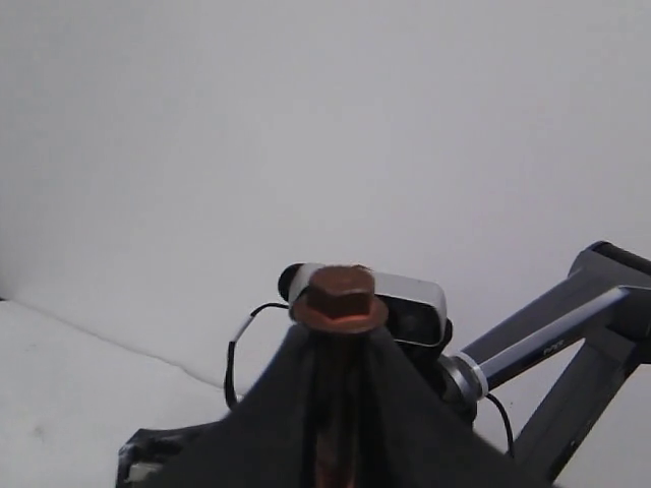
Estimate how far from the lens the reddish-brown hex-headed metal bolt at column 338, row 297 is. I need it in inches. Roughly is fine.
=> The camera is separated from the reddish-brown hex-headed metal bolt at column 338, row 297 by 4 in.
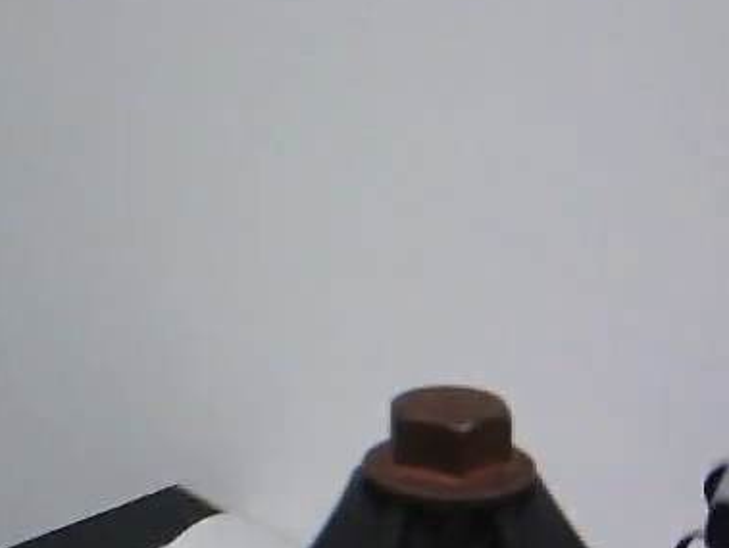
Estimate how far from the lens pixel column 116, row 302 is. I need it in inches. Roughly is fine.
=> The camera is separated from pixel column 116, row 302 by 32 in.
